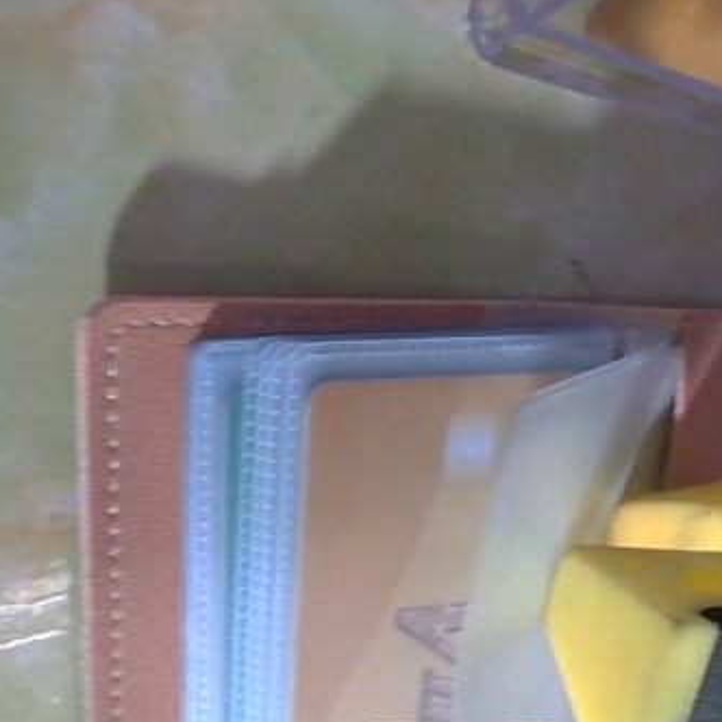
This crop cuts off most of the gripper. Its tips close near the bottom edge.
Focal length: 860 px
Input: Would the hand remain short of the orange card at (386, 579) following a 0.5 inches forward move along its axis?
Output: yep
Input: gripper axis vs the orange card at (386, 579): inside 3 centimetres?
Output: yep
